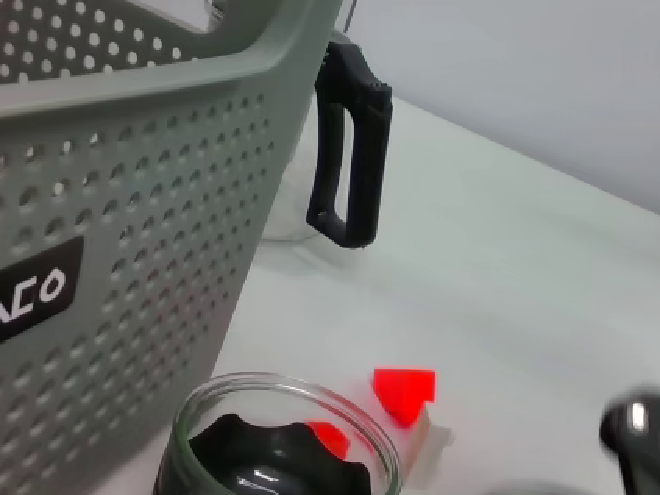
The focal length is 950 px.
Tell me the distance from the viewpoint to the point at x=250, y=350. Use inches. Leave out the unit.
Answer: 17.4
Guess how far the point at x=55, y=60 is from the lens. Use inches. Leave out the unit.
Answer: 16.6
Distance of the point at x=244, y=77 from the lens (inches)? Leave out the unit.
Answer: 10.3
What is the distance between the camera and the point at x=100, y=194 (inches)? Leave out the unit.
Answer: 9.4
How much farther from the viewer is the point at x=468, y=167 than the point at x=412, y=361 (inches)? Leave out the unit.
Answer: 12.7
